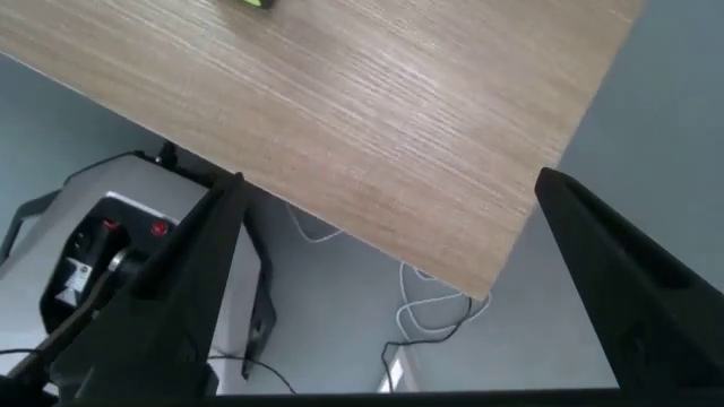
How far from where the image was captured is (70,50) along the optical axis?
0.236 m

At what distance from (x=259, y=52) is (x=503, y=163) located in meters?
0.177

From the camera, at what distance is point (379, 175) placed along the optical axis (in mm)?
245

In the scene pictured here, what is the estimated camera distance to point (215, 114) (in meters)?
0.241

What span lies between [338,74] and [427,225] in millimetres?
116

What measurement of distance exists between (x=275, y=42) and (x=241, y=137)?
0.216 ft

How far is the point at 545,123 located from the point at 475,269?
109 millimetres

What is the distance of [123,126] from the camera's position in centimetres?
90.7

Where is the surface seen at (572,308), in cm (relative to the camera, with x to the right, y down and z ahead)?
(57.1, 28.6, 98.8)

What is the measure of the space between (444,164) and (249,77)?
0.459ft

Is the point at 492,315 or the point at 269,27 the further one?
the point at 492,315

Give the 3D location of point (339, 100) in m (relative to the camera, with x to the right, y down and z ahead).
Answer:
(-0.014, -0.067, 0.243)

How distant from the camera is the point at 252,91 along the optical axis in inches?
9.48

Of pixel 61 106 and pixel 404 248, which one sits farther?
pixel 61 106

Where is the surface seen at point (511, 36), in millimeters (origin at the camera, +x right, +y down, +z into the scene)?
(101, -111, 245)

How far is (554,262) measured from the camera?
984mm

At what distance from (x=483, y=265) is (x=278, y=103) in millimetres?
174

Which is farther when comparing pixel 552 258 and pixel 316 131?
pixel 552 258

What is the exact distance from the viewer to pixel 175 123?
0.240 meters

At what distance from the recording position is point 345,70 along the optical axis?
242 mm

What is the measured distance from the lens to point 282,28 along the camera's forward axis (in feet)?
0.788
